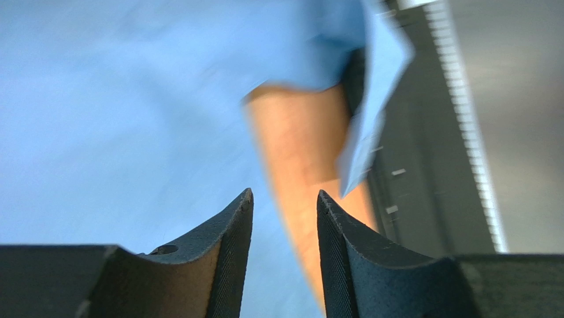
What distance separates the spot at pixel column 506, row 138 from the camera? about 353 mm
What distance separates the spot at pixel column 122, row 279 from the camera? about 36 mm
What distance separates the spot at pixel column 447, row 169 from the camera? about 343 mm
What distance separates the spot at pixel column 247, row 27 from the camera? about 335 mm
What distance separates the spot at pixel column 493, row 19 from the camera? about 362 mm
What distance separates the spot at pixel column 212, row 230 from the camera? about 92 mm
